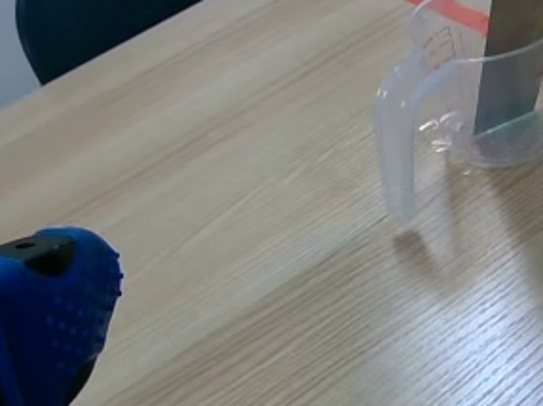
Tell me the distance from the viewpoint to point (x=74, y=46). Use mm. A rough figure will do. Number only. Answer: 735
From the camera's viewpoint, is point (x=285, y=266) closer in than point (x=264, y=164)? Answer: yes
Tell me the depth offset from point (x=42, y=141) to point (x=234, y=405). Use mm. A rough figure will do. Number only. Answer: -266
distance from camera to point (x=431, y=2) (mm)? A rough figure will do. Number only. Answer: 444
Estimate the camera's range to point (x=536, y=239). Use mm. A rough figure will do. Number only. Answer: 385
